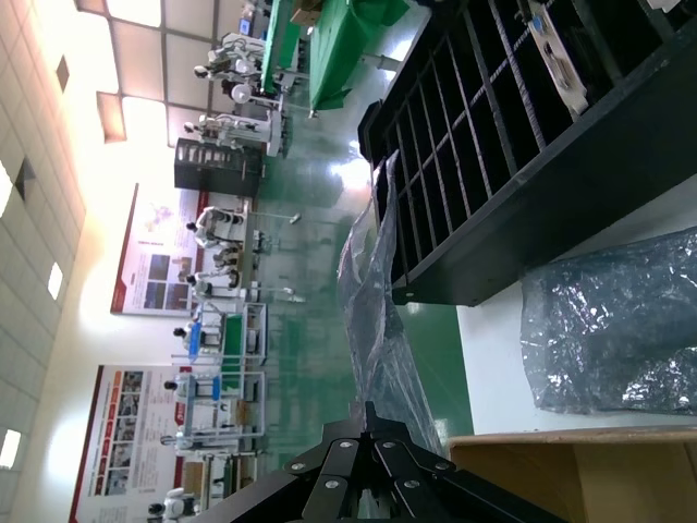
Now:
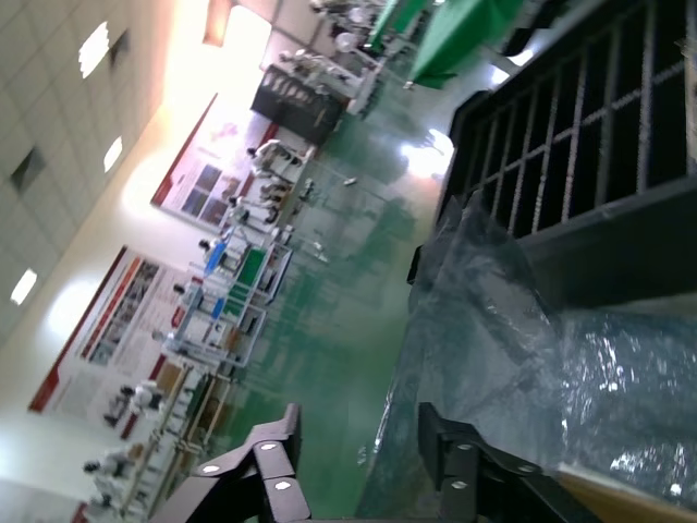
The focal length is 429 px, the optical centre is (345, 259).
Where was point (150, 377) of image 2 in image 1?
[175, 484]
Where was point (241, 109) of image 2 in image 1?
[166, 190]
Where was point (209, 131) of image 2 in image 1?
[143, 222]
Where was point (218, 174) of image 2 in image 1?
[167, 260]
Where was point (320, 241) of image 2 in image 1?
[289, 284]
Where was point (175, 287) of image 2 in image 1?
[166, 384]
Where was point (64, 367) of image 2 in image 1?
[82, 512]
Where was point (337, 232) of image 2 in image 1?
[301, 270]
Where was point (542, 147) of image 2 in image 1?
[447, 136]
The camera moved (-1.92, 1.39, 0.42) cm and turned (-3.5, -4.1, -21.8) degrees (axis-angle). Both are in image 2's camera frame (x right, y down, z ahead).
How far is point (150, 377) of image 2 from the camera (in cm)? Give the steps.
In image 1: (175, 484)
Lens distortion: small
With the camera's turn undone = (175, 484) rotated by (3.5, 4.1, 21.8) degrees = (151, 378)
Parallax in x = 151 - 150 = 1 px, too small to triangulate
Depth: about 648.7 cm
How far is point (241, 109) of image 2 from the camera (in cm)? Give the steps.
In image 1: (166, 190)
Lens distortion: small
With the camera's turn undone = (166, 190) rotated by (3.5, 4.1, 21.8) degrees = (240, 110)
Parallax in x = 240 - 241 = -1 px, too small to triangulate
Depth: about 754.4 cm
